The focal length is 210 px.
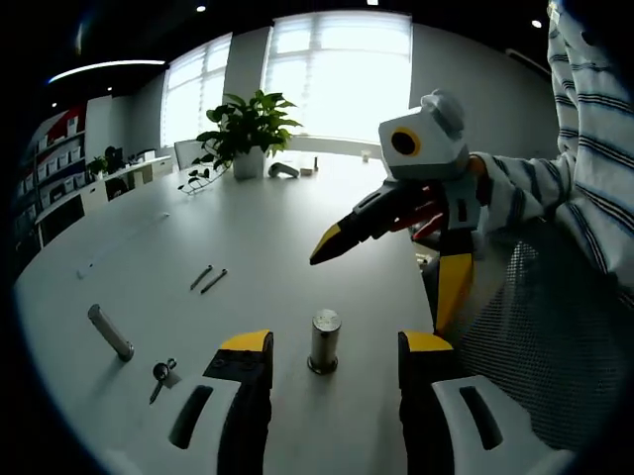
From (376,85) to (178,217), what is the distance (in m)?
2.38

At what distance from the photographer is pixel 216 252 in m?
0.30

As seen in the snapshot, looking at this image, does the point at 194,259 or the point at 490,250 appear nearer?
the point at 490,250

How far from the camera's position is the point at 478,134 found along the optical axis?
1751mm

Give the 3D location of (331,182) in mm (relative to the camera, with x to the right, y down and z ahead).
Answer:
(-1, -219, 754)

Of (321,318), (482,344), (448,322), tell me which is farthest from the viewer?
(482,344)

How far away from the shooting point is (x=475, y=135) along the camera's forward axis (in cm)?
177.5

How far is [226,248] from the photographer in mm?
312

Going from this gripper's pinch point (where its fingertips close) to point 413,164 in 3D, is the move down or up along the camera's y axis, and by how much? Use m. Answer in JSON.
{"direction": "up", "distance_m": 0.126}

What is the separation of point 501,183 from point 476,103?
2581 millimetres

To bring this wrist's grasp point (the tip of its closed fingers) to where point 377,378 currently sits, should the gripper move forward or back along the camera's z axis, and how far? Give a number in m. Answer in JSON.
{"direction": "forward", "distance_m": 0.039}

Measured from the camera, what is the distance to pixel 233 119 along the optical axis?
63.0 centimetres

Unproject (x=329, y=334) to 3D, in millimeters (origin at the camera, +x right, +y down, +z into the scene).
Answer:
(-2, 62, 130)

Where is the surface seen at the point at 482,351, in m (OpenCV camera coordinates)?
(0.164, 0.120, 0.160)

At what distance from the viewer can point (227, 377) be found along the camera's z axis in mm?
61

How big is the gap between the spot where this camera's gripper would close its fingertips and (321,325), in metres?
0.02

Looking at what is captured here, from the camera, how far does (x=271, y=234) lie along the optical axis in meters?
0.37

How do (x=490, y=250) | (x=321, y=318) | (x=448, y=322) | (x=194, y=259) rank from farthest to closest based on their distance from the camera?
(x=194, y=259), (x=490, y=250), (x=321, y=318), (x=448, y=322)

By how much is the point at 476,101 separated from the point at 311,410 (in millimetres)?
2840

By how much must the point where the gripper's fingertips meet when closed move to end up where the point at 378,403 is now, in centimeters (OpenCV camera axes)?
(3.6, 7.5, 1.7)

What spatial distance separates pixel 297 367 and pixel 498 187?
264 millimetres

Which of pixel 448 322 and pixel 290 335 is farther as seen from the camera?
pixel 290 335

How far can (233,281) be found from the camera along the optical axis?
9.80 inches

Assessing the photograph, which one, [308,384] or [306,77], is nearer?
[308,384]

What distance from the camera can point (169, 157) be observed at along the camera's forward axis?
7.251 ft

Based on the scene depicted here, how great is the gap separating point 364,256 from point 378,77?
94.94 inches

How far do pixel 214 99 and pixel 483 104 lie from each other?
360.7cm
